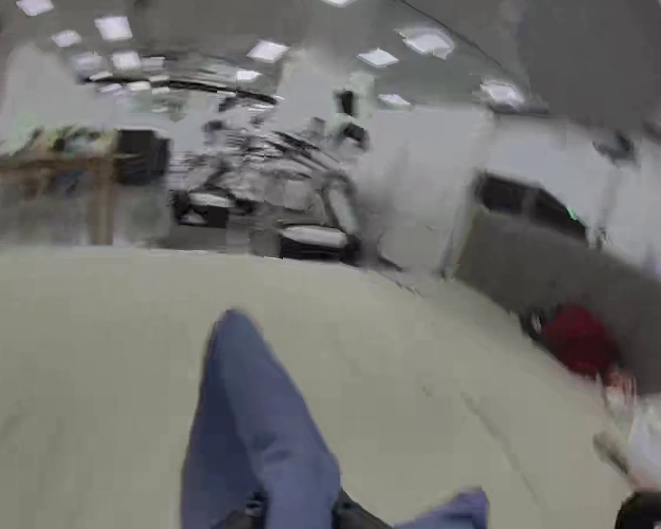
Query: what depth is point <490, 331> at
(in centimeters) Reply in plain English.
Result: Along the camera's viewing axis, point <490, 331> is 81.3 cm out.
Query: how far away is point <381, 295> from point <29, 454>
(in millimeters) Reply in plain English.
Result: The straight-line distance between point <29, 454> and point <381, 295> is 858 mm.
